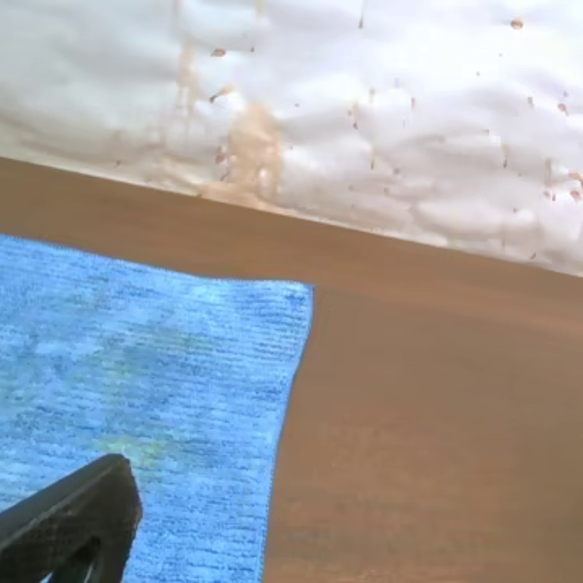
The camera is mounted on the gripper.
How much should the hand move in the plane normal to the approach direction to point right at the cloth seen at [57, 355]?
21.7 cm left and 11.2 cm down

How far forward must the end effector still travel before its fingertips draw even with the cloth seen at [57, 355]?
19.9 cm

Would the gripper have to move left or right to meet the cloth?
left

